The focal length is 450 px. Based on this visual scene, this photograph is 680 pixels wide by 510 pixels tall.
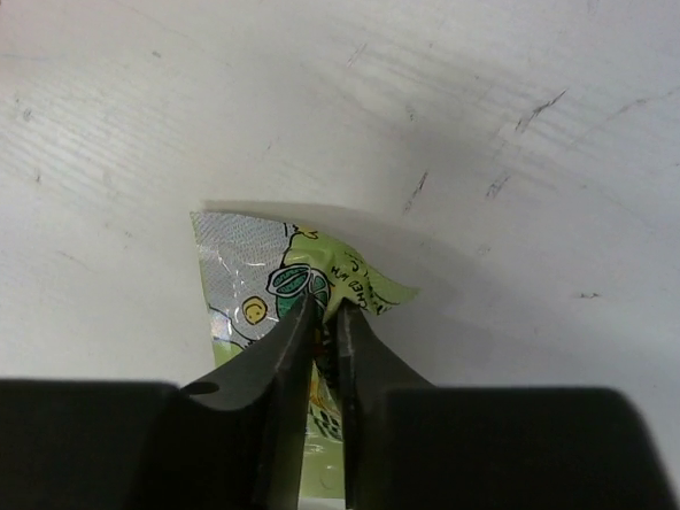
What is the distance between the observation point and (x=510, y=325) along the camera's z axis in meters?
0.146

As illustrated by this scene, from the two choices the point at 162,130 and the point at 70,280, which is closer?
the point at 162,130

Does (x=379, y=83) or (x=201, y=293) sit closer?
(x=379, y=83)

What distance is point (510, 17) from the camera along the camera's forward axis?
12.4 centimetres

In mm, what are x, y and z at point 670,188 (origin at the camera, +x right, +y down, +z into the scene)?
(95, -19, 127)

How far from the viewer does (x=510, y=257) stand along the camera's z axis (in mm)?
141

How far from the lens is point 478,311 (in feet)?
0.484

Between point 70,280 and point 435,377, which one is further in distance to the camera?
point 70,280

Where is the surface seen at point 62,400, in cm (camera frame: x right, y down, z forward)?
(-2.1, 1.1, 3.3)

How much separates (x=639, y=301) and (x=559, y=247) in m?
0.030

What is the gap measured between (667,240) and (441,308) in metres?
0.070

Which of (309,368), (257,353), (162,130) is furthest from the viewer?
(162,130)

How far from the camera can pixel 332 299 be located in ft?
0.460

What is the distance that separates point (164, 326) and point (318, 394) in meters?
0.071

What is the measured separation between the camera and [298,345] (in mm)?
102

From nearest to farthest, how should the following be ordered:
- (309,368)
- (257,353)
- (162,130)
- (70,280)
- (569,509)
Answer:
(569,509) → (257,353) → (309,368) → (162,130) → (70,280)

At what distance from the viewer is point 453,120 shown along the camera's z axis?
13.4cm

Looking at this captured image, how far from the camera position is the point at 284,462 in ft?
0.279

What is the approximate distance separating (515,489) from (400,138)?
0.398 ft

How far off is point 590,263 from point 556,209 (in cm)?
2.0

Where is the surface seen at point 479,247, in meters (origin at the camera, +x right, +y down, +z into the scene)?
(0.044, -0.002, 0.142)

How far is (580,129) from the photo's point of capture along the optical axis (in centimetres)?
12.8

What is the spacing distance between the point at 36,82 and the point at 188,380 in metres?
0.122
